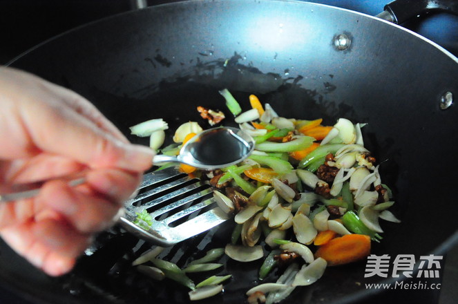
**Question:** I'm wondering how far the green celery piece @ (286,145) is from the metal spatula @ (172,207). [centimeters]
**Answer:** 11.4 centimeters.

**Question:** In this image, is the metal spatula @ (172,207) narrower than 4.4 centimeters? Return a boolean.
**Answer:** False

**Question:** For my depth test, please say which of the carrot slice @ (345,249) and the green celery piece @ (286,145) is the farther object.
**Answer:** The green celery piece.

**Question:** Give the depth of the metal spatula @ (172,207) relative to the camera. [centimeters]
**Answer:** 45.7 centimeters.

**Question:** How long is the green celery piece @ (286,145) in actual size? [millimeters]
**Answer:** 50 millimeters.

